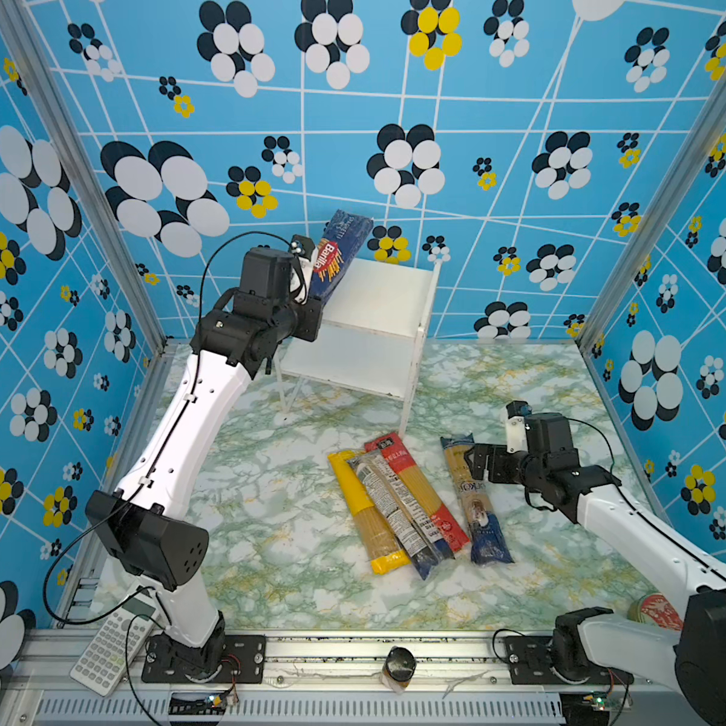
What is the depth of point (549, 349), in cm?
120.5
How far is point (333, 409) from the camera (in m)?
1.087
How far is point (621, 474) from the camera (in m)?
0.971
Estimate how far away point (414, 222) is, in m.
1.000
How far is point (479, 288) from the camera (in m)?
1.143
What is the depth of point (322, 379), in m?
0.934
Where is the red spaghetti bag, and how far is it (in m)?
(388, 446), 0.984 m
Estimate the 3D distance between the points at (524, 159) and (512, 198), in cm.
8.4
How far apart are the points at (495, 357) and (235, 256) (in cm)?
72.0
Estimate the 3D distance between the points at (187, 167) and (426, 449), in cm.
78.4
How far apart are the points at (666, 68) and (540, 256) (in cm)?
39.1
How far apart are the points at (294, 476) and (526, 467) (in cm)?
47.9
